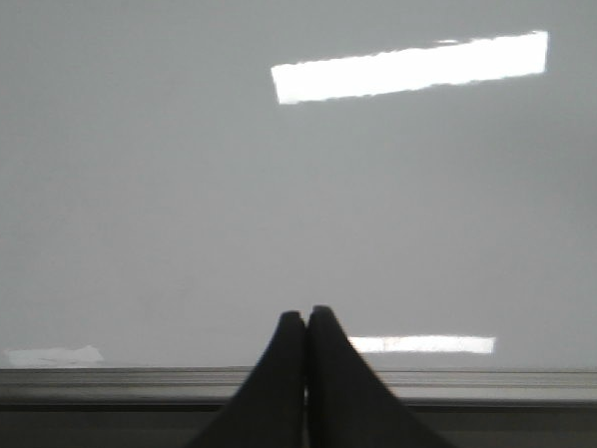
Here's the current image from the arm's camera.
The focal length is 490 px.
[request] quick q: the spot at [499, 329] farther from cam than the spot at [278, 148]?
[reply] no
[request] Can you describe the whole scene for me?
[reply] The view is mostly a plain, smooth grey surface with a few bright white patches on it. A horizontal strip runs across the lower part, with a darker area beneath it. A dark, blurry shape that looks like the gripper rises from the bottom edge.
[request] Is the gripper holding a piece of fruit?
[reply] No, there is no fruit in the gripper.
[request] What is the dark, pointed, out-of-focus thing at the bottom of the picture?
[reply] Probably the gripper's fingers
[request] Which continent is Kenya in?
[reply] Kenya is in Africa.
